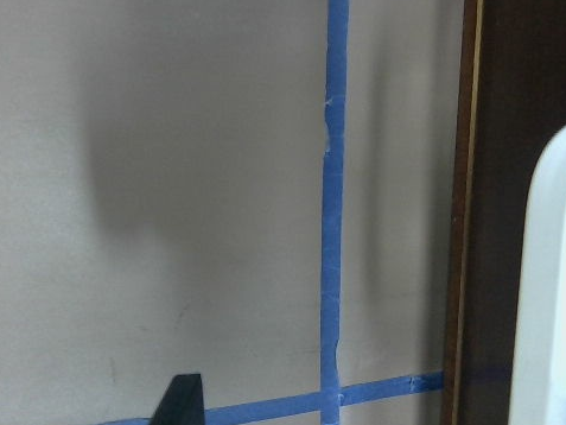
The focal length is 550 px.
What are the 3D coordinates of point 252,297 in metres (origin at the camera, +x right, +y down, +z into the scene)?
(-0.014, 0.039, 0.259)

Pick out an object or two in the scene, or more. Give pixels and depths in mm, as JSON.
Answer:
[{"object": "white loop handle", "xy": [558, 295], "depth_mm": 136}]

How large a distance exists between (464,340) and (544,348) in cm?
13.6

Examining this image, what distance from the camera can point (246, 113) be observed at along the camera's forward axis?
242 mm

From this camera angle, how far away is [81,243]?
0.24 metres

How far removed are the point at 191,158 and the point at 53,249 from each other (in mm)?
67

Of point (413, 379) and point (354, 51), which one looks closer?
point (354, 51)

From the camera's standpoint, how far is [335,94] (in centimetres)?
25.0

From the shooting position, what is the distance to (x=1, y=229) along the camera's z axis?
8.98 inches

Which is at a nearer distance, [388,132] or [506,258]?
[506,258]

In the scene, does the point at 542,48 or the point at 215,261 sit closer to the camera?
the point at 542,48

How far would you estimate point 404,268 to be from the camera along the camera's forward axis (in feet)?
0.91

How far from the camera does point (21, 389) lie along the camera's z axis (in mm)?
242

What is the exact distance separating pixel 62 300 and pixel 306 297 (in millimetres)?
107

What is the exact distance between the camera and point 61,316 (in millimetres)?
240

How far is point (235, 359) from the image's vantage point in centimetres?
26.3

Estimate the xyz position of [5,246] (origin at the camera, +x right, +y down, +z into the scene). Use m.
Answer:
(-0.111, 0.013, 0.230)

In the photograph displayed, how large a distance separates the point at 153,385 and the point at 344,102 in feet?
0.51
